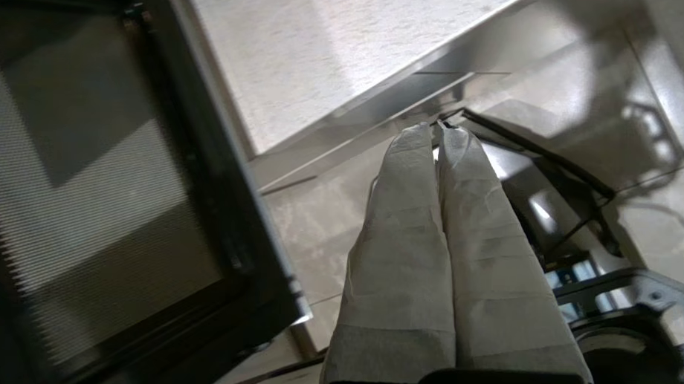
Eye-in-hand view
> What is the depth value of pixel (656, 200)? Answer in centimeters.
97.5 cm
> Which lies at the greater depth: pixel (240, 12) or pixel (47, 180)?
pixel (240, 12)
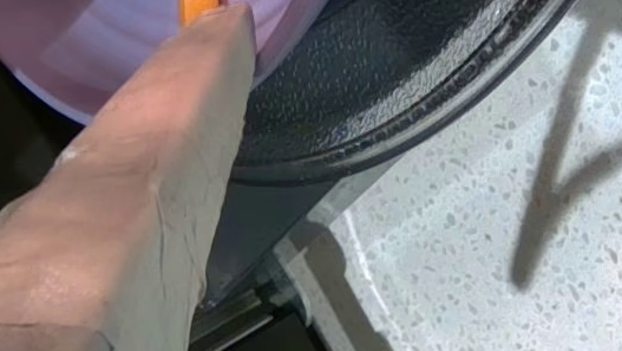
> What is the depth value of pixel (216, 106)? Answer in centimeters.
10.9 cm
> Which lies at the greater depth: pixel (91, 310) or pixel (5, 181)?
pixel (5, 181)
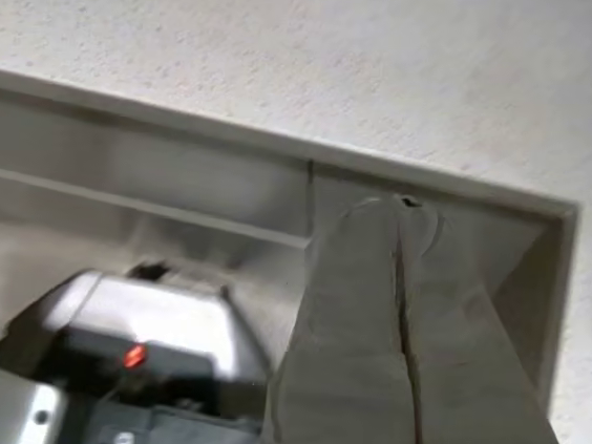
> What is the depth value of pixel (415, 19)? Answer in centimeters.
59.2 cm
